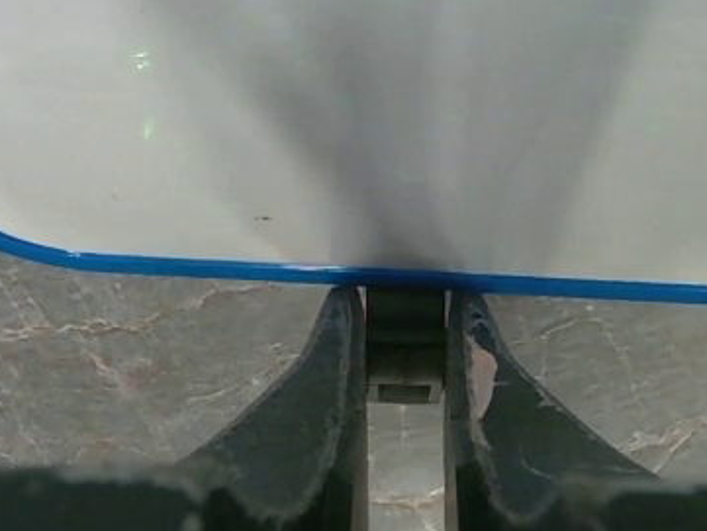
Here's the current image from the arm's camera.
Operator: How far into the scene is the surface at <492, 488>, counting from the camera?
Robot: 0.068 metres
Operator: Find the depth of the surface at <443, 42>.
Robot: 0.098 metres
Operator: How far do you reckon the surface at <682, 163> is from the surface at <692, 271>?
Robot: 0.027 metres
